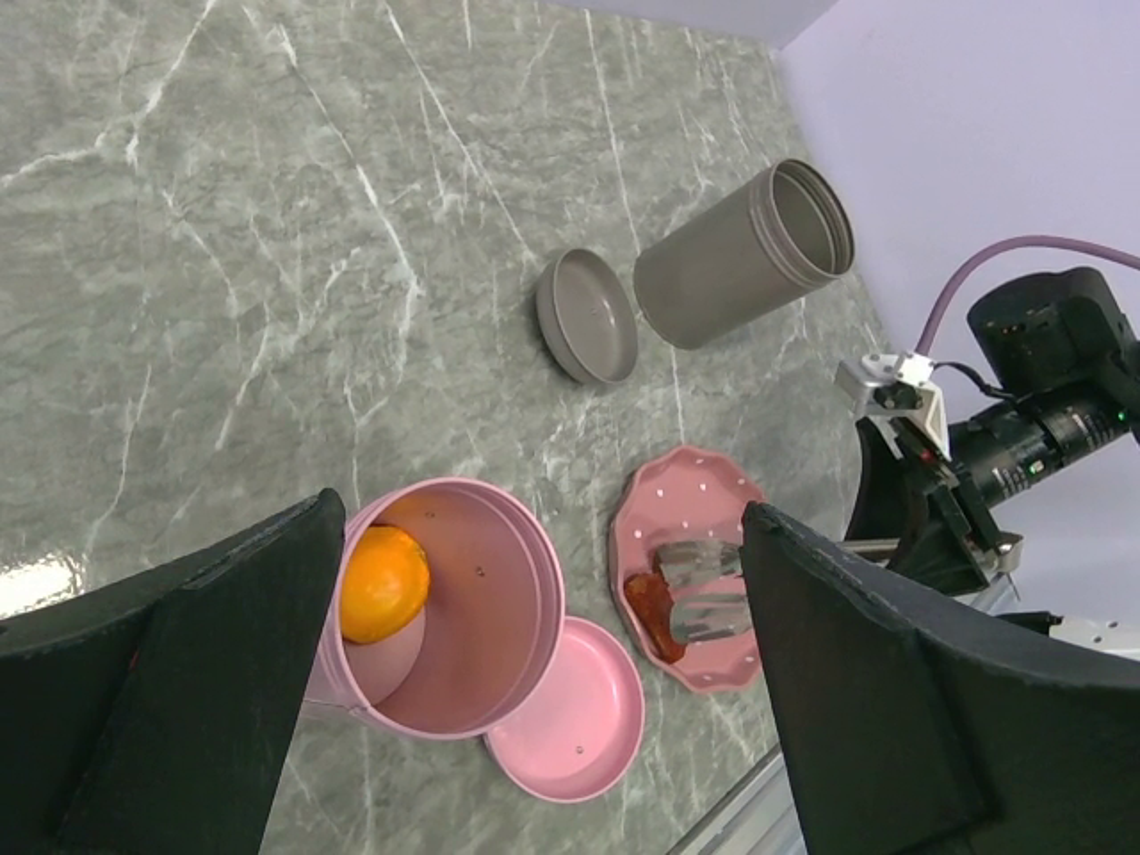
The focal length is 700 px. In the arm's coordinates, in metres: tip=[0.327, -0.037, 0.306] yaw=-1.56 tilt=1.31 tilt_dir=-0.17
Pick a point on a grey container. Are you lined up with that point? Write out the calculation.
Grey container: at (773, 241)
Spot straight below the gripper: (252, 624)
Gap right in the picture: about 0.288 m
Gap up in the picture: about 0.284 m
Picture right, in the arm's axes = (cos(yaw), sin(yaw)) = (cos(-1.56), sin(-1.56)) = (0.011, -1.000)
Picture up, in the arm's axes = (-sin(yaw), cos(yaw)) = (1.000, 0.011)
Move = gap right * picture right + gap up * picture up = 0.288 * (0.011, -1.000) + 0.284 * (1.000, 0.011) = (0.287, -0.285) m
New position = tip + move = (0.327, -0.037) + (0.287, -0.285) = (0.614, -0.322) m
Length of the move = sqrt(0.287^2 + (-0.285)^2) = 0.404 m
Lined up (within 0.02 m)? 0.404 >= 0.02, so no
